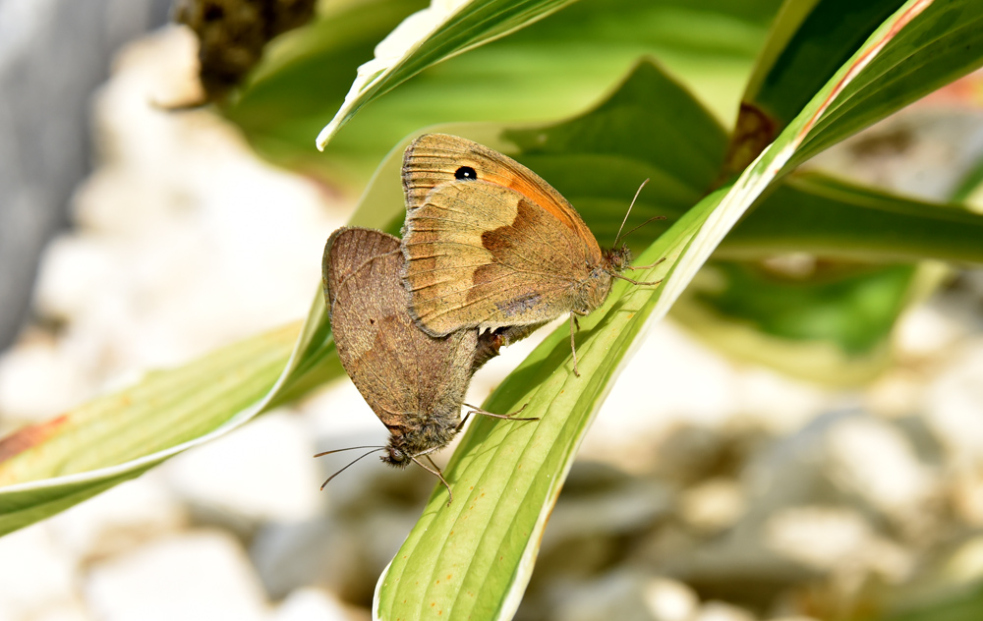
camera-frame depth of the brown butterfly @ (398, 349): 12.8 centimeters.
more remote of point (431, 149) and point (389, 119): Point (389, 119).
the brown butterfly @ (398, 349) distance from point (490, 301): 1.2 centimeters.
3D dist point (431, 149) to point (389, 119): 6.7 centimeters.
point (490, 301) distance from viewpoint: 13.3 centimeters.
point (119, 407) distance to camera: 12.8 centimeters.
